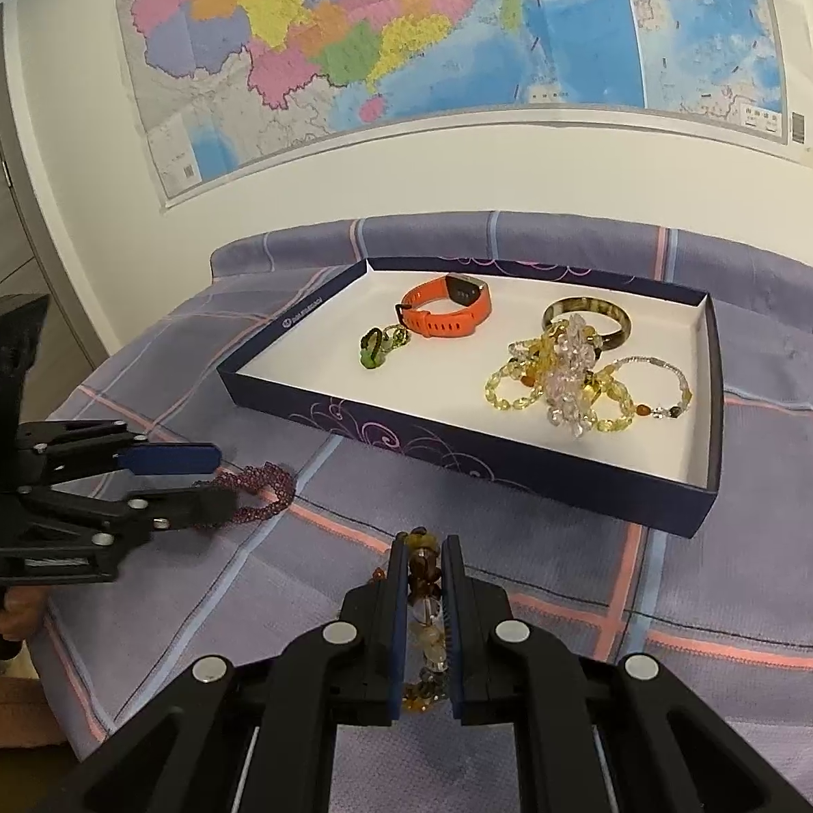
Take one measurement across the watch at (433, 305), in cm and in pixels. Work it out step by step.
Real size ≈ 6.8 cm
Opposite edges: (396, 305), (490, 305)
Size in pixels = 490 − 396 = 94 px
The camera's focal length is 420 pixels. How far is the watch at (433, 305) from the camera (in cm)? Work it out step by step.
Distance from the camera = focal length × real size / size in pixels = 420 × 6.8 / 94 = 30.4 cm
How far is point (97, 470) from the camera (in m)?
0.18
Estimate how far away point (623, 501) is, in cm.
15.3
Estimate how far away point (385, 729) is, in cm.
12.1
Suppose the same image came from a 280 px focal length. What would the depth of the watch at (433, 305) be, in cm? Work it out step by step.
Distance from the camera = focal length × real size / size in pixels = 280 × 6.8 / 94 = 20.3 cm
